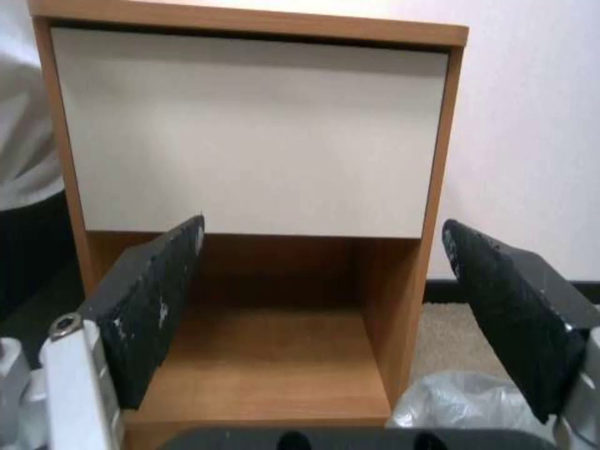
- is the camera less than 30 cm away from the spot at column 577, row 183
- No.
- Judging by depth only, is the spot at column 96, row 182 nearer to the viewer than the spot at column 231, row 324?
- Yes.
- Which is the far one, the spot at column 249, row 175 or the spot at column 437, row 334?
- The spot at column 437, row 334 is farther.
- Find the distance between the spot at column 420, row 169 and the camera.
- I'd say 31.5 cm.
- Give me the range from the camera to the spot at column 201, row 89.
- About 28.0 cm from the camera.
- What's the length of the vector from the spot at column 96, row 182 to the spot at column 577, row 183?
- About 88.1 cm.
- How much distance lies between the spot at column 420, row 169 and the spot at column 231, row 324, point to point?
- Estimated: 39.0 cm.
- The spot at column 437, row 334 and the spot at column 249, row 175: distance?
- approx 56.3 cm
